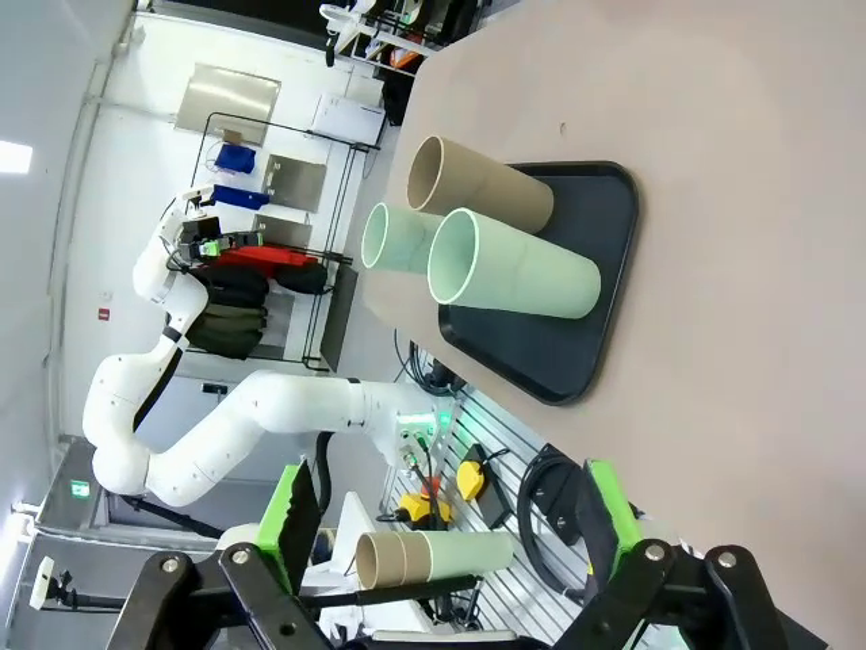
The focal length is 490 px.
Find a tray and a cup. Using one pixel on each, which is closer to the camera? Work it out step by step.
Tray: pixel (548, 355), depth ≈ 53.5 cm
Cup: pixel (489, 264), depth ≈ 39.8 cm
Depths: 39.8 < 53.5
Closer to the camera: cup
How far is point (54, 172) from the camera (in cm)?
274.6
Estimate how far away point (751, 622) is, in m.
0.07
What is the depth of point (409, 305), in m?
0.89
